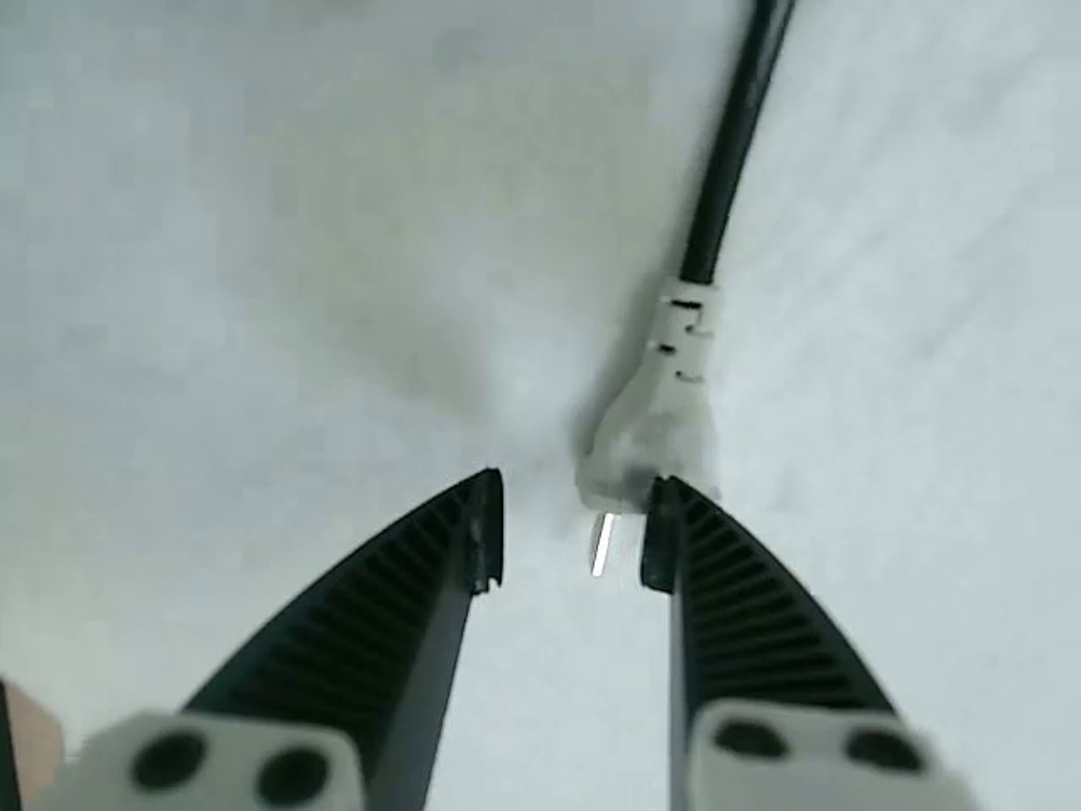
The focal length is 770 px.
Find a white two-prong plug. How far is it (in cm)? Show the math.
Location: (659, 431)
Opposite edges: (599, 428), (714, 426)
Span in pixels = √((714 - 599)² + (428 - 426)²) = 115 px
Real span ≈ 2.0 cm
Distance = focal length · real span / span in pixels = 770 · 2.0 / 115 = 13.4 cm
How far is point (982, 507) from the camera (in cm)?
14.2
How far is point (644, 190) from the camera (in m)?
0.119
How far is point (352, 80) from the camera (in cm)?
11.1
